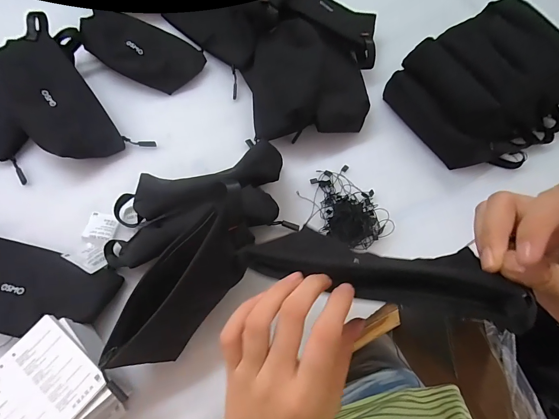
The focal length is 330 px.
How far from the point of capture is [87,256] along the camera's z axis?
387 millimetres

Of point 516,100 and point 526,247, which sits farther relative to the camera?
point 516,100

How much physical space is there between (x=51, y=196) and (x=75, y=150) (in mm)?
70

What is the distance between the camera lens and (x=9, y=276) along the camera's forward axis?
1.165 ft

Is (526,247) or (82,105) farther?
(82,105)

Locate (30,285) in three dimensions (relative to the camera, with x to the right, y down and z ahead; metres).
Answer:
(-0.273, 0.083, 0.354)

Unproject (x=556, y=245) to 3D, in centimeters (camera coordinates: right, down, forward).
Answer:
(17.5, 2.3, 20.7)

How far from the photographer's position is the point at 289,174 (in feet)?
1.502

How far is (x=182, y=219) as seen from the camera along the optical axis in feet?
1.160

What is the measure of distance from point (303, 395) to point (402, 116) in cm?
42.9

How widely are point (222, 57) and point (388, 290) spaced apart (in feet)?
1.440

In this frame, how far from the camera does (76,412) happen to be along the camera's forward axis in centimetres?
29.1

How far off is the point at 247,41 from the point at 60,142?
0.294 metres

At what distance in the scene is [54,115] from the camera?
0.423 meters

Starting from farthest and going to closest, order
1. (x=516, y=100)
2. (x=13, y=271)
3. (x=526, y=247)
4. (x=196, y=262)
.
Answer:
1. (x=516, y=100)
2. (x=13, y=271)
3. (x=196, y=262)
4. (x=526, y=247)

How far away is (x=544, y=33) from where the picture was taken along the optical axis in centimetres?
44.7

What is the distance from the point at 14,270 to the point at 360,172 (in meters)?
0.442

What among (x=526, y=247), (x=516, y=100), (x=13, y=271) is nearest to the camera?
(x=526, y=247)

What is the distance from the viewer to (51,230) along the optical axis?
16.08 inches

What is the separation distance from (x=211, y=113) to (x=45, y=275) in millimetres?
301

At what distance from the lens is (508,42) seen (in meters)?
0.449

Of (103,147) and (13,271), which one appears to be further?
(103,147)

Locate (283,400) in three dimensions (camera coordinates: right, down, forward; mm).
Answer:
(2, 108, 183)
